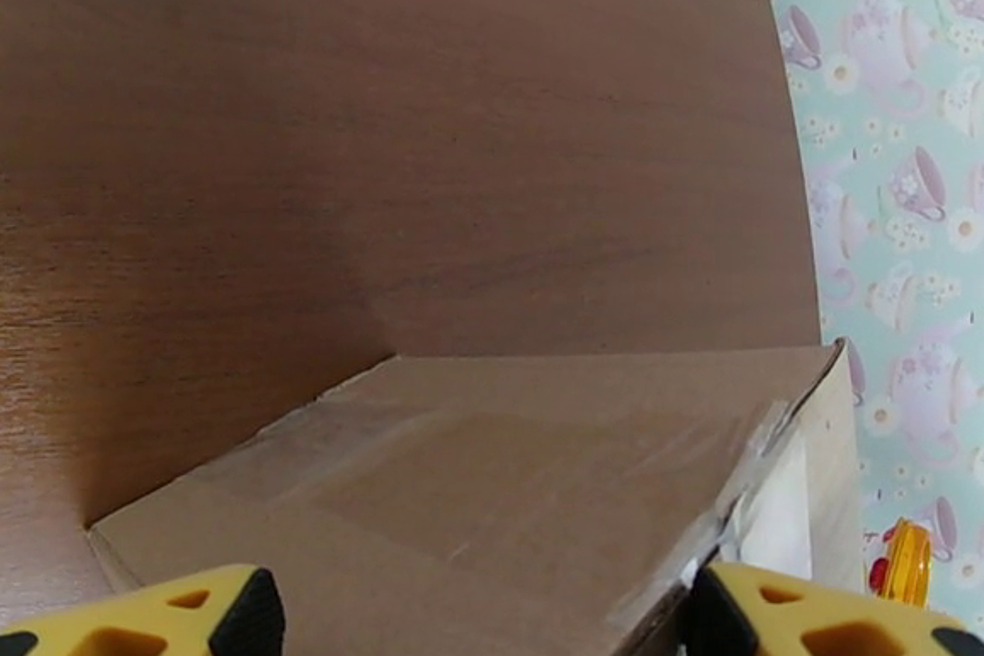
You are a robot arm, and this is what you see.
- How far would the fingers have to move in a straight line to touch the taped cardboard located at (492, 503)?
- 0.039 m
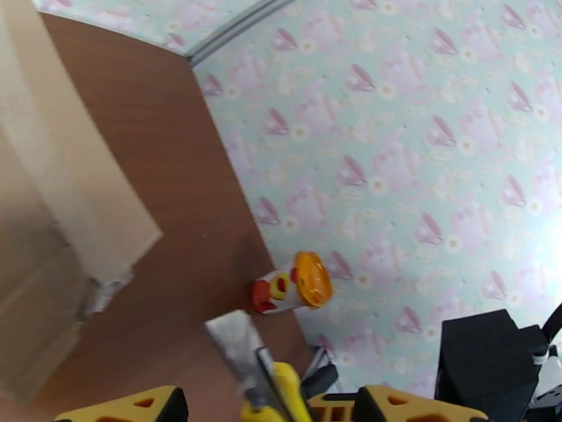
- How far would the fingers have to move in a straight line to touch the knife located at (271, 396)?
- 0.026 m
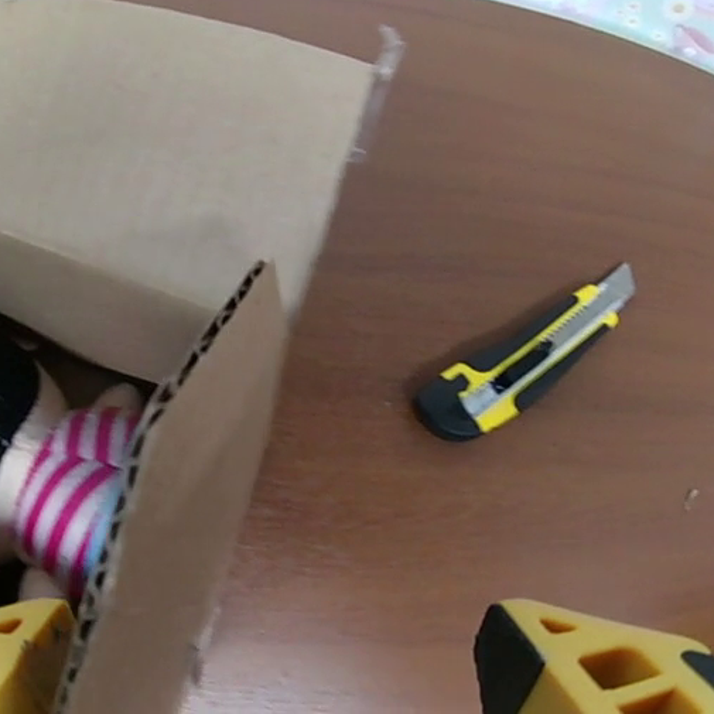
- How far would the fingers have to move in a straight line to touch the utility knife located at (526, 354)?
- 0.250 m
